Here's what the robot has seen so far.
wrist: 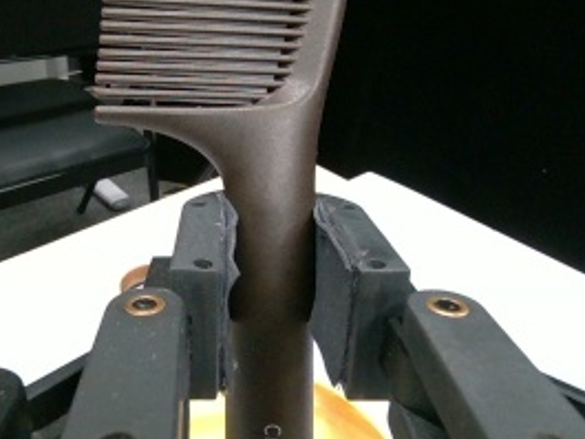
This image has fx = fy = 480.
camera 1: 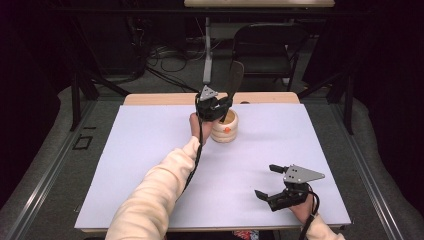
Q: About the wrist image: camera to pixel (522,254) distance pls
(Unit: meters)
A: 0.405 metres
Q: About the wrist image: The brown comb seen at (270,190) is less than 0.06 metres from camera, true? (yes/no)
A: No
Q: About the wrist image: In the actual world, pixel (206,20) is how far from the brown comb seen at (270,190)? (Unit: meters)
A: 0.037 metres
